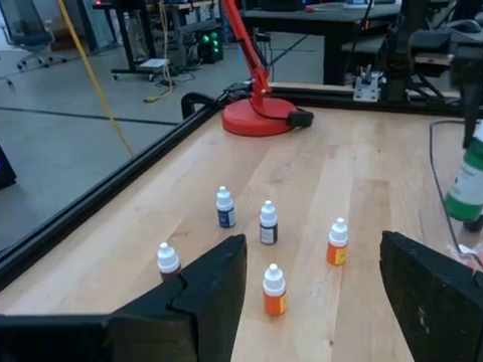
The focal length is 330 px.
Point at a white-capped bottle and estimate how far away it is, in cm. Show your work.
Position in the image: (224, 200)
Edges: (222, 186), (228, 228)
Apparent size = √((228 − 222)² + (228 − 186)²) = 42 px
True size ≈ 4.7 cm
Distance = focal length × true size / apparent size = 330 × 4.7 / 42 = 36.9 cm
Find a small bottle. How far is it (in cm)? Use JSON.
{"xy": [274, 285], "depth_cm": 25.2}
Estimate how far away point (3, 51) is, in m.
4.321
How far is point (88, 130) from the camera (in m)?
2.648
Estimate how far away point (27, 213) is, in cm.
170.1
